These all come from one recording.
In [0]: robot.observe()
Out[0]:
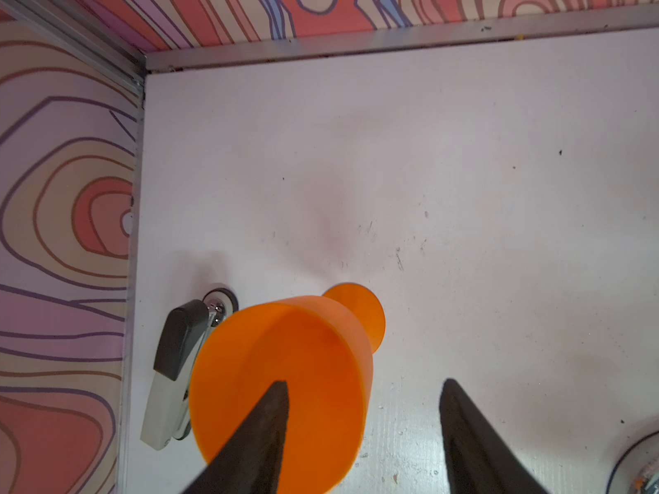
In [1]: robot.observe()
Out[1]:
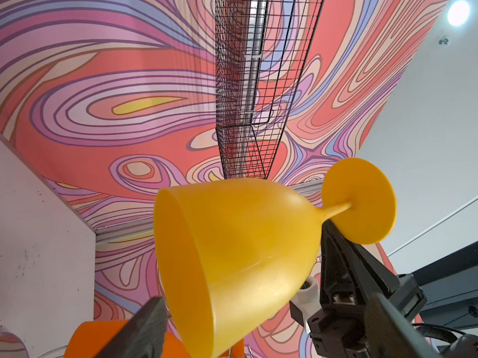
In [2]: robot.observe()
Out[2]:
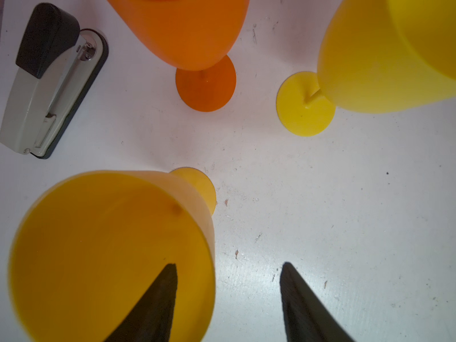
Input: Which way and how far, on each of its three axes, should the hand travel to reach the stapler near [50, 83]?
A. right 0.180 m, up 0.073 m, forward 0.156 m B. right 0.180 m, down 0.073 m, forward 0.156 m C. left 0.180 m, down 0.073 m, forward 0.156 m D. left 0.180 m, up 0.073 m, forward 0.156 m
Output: D.
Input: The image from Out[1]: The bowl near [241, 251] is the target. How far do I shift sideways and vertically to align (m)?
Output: Left 0.008 m, up 0.000 m
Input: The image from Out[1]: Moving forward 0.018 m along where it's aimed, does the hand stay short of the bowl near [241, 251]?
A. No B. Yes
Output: B.
